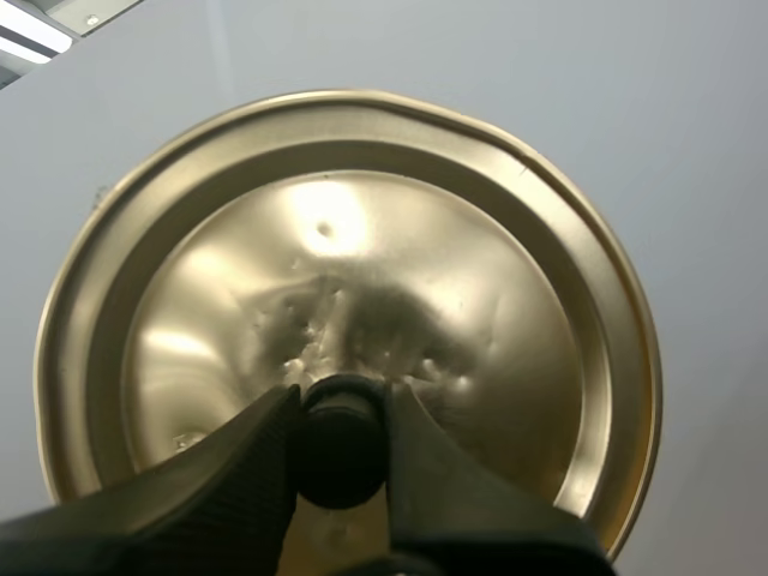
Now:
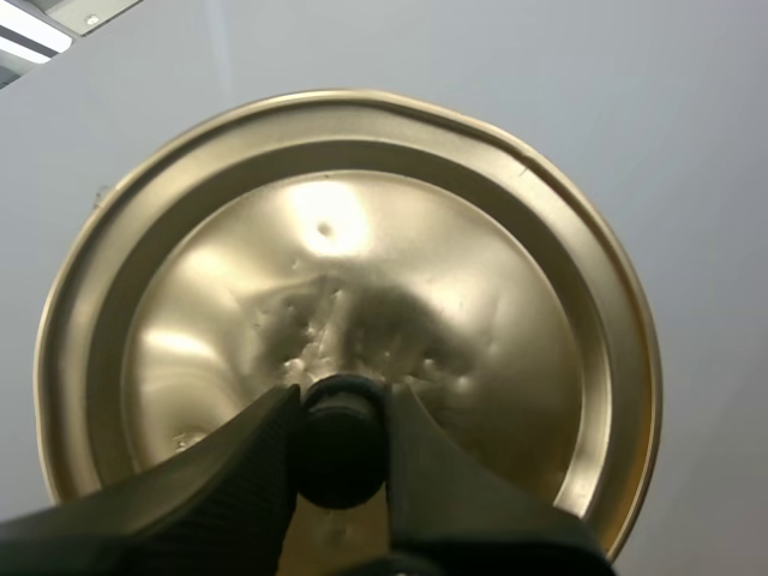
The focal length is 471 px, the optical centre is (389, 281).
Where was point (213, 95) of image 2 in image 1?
[212, 96]
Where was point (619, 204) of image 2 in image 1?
[620, 205]
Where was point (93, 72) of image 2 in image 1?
[92, 73]
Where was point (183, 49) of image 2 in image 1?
[182, 50]
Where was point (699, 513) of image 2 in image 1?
[699, 514]
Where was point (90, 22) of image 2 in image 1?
[90, 22]
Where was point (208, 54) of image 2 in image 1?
[207, 55]
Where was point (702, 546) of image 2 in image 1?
[703, 547]
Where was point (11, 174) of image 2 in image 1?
[10, 175]
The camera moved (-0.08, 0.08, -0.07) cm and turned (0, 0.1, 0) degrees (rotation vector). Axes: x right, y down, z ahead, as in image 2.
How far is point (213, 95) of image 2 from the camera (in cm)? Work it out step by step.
Same point in image 1: (212, 96)
Lens distortion: small
Without the rotation = (212, 96) rotated by (0, -0.1, 0) degrees = (211, 96)
Shift in x = 211 - 213 = -2 px, too small to triangulate
Depth by eye ~ 29.9 cm
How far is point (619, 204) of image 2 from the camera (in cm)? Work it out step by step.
Same point in image 1: (620, 205)
Lens distortion: small
Without the rotation = (620, 205) rotated by (0, -0.1, 0) degrees = (619, 205)
Shift in y = 205 - 204 = 1 px, too small to triangulate
Depth by eye ~ 35.8 cm
